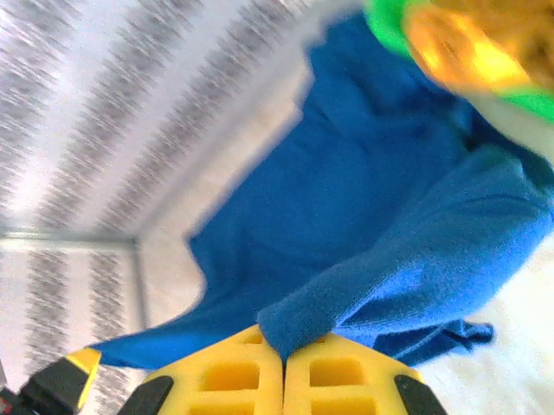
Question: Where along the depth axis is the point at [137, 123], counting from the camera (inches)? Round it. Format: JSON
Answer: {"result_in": 25}

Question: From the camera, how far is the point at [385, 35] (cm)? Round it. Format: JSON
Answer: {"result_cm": 34}

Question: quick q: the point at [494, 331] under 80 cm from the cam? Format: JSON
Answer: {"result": true}

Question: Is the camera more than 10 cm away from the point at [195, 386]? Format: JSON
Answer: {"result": false}

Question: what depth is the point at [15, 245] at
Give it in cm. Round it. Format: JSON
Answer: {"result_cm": 81}

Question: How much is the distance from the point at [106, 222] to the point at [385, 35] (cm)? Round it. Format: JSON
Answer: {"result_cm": 82}

